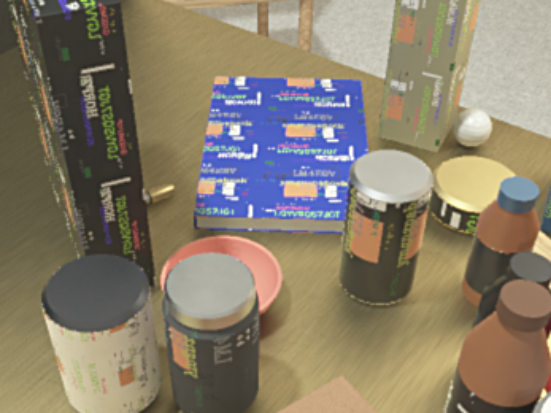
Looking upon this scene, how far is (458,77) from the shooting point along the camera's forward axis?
820mm

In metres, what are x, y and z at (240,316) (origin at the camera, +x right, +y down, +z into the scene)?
(-0.023, 0.074, 0.515)

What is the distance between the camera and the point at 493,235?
0.63 meters

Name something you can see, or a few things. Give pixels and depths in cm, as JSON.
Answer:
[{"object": "can", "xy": [104, 335], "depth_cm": 51.3}, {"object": "ball", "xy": [472, 127], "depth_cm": 82.9}, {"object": "bottle", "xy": [500, 235], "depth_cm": 62.3}]

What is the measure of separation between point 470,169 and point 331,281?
0.19 meters

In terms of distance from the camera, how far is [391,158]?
633mm

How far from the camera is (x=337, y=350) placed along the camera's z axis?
2.084ft

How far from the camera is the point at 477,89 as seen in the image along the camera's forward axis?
2.15 m

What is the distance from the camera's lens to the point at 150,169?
2.680 feet

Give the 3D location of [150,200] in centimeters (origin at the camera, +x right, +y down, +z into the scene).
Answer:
(-12.3, -0.5, 76.9)

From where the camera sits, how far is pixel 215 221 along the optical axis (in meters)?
0.74

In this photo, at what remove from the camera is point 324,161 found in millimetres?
803
